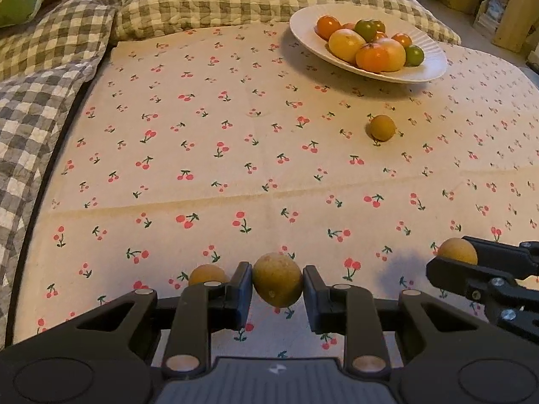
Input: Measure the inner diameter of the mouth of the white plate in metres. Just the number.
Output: 0.194
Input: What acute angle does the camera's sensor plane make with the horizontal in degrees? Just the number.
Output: 35
